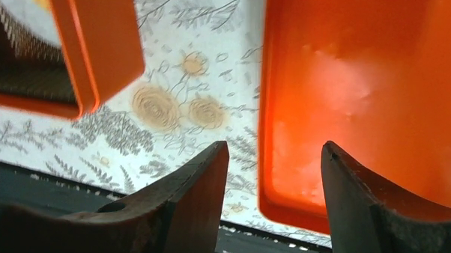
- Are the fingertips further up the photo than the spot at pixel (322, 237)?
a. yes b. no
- a
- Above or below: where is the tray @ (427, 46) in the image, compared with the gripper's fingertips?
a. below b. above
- b
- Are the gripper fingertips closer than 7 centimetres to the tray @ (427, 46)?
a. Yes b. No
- b
